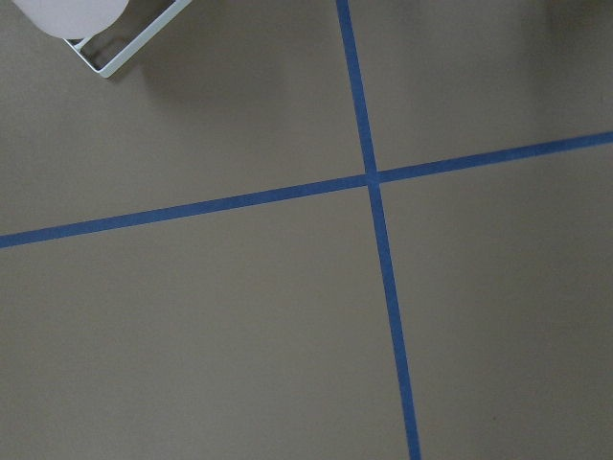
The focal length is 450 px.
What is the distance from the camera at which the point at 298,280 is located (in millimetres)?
377

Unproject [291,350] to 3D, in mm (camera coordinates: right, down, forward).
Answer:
(-13, 100, 378)

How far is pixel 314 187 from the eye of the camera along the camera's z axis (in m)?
0.375

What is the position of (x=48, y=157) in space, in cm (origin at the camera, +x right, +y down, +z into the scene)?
(-21.5, -6.3, 37.0)

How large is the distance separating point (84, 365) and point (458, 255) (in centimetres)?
32.9

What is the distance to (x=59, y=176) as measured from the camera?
37.1 centimetres

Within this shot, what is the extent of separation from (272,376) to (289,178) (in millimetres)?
168

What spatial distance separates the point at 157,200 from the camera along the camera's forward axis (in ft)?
1.224

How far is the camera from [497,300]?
0.381m

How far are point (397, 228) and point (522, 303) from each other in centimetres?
12.5

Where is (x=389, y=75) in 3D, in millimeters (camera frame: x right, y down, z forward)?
(69, -132, 374)

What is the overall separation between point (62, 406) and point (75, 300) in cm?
9.1

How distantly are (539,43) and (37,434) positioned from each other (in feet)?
1.768

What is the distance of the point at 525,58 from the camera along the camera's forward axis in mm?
375

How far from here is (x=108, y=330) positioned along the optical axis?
0.375 meters

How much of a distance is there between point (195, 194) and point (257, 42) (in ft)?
0.446

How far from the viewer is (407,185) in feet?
1.236

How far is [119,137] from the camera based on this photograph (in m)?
0.371
